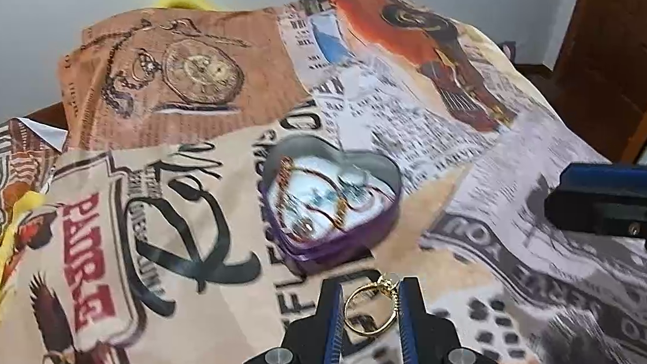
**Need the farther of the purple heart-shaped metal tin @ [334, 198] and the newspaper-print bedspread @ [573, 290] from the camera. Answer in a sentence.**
The purple heart-shaped metal tin sits farther back.

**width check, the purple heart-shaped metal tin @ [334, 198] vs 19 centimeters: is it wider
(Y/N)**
N

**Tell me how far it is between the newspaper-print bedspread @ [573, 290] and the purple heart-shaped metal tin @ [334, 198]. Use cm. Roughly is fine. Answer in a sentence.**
The distance is about 17 centimeters.

